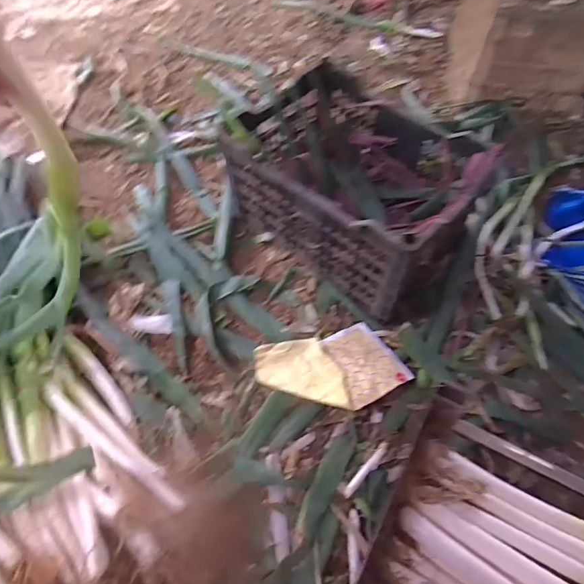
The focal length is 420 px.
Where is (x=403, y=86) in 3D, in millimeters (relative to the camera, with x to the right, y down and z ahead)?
(357, -657, 1299)

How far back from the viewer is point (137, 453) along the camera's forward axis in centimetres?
72.3

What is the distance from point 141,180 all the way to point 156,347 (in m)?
0.460

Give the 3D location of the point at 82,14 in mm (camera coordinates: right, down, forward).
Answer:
(-766, -1022, 1584)

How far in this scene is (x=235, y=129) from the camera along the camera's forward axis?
2.622 feet

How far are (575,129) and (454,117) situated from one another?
0.333 m

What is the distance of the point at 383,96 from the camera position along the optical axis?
1.293 m

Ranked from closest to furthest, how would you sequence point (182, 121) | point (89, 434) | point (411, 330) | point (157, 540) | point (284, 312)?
point (157, 540)
point (89, 434)
point (411, 330)
point (284, 312)
point (182, 121)

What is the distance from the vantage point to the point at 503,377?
80.0 centimetres

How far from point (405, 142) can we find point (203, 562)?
2.799ft

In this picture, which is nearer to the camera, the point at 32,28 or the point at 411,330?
the point at 411,330

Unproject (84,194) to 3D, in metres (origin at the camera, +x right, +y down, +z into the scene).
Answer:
(-0.502, -0.241, 1.064)

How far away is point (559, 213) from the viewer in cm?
104.7

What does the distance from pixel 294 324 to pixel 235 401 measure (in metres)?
0.189

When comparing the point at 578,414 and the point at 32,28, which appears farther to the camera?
the point at 32,28

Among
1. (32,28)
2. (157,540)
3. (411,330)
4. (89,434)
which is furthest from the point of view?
(32,28)

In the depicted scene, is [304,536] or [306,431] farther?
[306,431]

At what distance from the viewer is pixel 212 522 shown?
63.0 cm

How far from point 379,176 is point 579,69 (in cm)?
61.6

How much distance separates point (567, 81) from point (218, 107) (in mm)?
966

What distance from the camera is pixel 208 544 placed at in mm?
610

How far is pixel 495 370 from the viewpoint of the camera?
0.772m

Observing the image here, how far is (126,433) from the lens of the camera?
75.1cm
